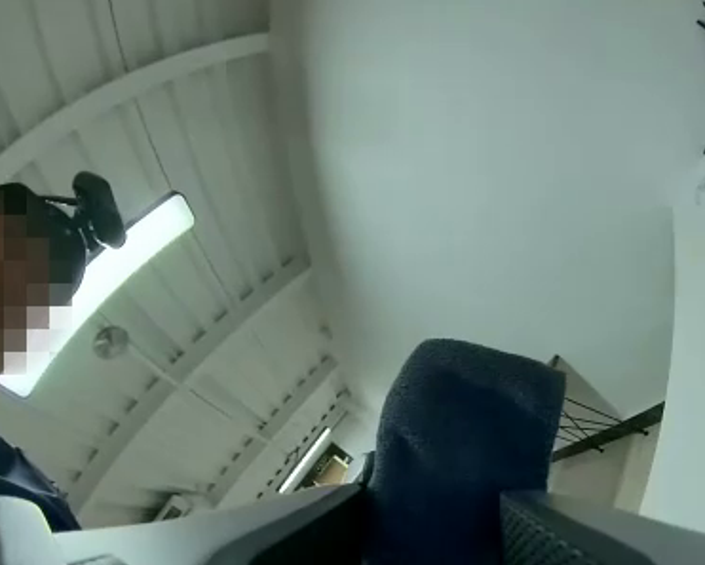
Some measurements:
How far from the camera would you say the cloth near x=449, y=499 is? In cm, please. About 7.5 cm from the camera.
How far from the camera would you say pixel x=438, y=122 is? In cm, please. About 105.0 cm from the camera.
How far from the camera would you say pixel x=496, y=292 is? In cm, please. About 126.8 cm from the camera.
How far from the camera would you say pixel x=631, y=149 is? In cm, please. About 58.5 cm from the camera.
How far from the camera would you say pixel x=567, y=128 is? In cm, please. About 71.3 cm from the camera.
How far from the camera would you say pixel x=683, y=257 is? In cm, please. About 38.2 cm from the camera.
